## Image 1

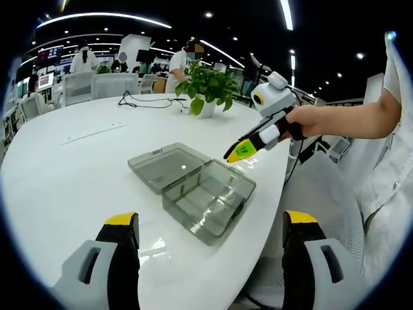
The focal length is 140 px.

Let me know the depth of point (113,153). 295 mm
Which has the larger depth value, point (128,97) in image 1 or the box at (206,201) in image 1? point (128,97) in image 1
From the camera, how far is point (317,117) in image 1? 181 mm
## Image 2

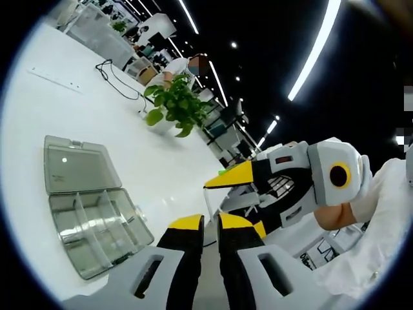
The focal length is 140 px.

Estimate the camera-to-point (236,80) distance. 4337 mm
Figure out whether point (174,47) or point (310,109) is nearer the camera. point (310,109)
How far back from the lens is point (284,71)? 2354 mm
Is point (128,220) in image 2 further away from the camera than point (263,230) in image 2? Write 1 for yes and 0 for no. 1
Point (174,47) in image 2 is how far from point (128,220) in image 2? 5913 mm
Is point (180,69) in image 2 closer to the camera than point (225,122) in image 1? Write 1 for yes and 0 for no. 0
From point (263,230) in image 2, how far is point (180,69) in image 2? 1632 mm
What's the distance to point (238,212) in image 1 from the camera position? 206 mm
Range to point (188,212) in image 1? 225 mm
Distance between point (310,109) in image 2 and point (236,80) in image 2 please 2843 mm
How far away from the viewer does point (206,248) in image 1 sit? 172 mm
